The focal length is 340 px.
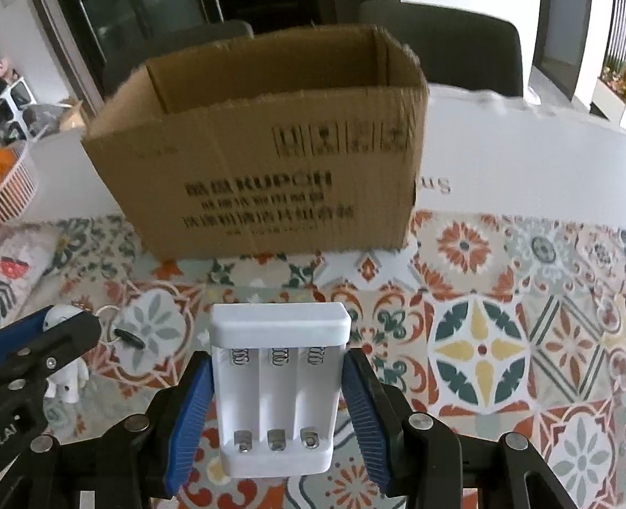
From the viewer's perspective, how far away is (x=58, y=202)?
39.8cm

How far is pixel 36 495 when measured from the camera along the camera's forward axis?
37 millimetres

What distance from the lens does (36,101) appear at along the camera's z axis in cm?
125.7

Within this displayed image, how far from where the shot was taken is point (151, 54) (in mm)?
532

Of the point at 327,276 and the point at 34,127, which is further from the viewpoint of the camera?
the point at 34,127

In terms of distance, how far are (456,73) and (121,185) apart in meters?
0.666

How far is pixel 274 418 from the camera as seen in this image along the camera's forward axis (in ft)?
0.371

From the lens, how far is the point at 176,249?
284mm

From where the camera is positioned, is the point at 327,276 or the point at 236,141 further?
the point at 327,276

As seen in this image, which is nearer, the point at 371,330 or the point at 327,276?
the point at 371,330

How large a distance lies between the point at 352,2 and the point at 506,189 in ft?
4.304

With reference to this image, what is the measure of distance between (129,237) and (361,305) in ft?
0.843

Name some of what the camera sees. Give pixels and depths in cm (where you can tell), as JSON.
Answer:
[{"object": "white battery charger", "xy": [278, 387], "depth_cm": 11.2}, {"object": "figurine", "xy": [66, 371]}]

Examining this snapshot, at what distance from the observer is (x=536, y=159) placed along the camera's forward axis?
1.182 feet

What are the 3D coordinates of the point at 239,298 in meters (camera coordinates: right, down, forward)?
(-0.060, 0.036, 0.271)

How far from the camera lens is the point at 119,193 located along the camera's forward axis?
0.730 ft

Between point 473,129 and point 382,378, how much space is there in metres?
0.359

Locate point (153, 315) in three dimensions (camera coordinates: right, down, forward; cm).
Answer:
(-13.9, 5.2, 26.7)
